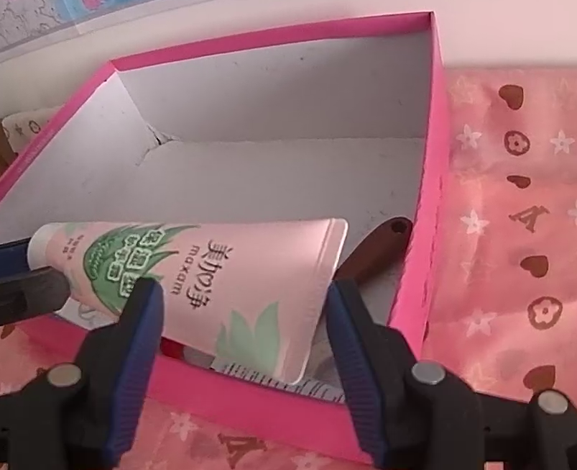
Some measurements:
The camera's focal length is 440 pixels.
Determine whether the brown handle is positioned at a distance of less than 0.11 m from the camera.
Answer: No
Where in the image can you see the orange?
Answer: I can't find the orange in this picture.
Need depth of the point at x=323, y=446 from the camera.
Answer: 0.188 m
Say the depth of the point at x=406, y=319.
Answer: 0.160 m
